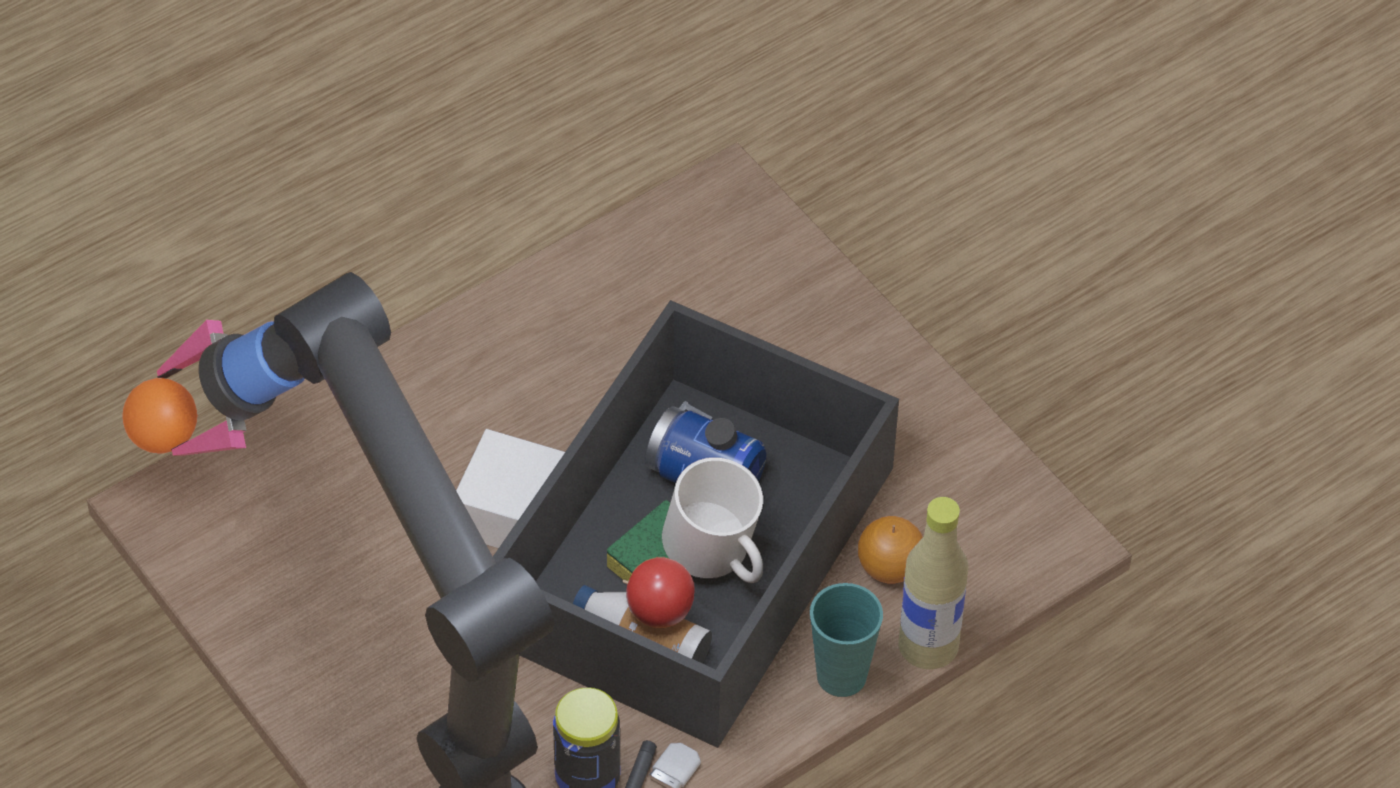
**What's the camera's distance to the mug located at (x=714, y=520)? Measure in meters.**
approx. 3.84 metres

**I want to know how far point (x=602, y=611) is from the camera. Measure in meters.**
approx. 3.76 metres

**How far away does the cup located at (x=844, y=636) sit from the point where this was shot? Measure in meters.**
approx. 3.76 metres

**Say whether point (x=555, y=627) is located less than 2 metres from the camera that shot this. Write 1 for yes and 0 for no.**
0

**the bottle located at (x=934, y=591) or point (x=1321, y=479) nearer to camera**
the bottle located at (x=934, y=591)

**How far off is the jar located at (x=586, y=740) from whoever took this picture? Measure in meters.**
approx. 3.60 metres

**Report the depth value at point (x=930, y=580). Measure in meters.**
approx. 3.66 metres

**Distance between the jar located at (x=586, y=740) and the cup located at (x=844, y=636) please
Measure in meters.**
approx. 0.31 metres

